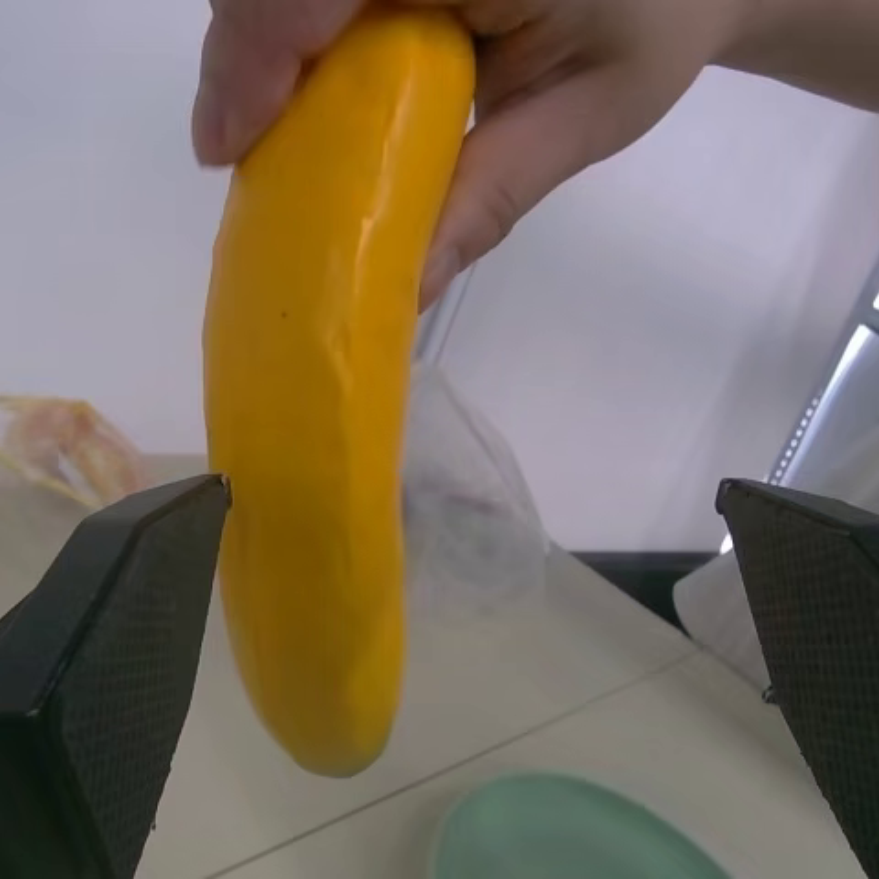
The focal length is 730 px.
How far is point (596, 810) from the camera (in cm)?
41.6
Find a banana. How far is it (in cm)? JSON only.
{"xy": [314, 420], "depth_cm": 9.8}
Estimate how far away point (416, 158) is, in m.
0.106
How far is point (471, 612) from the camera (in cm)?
61.3
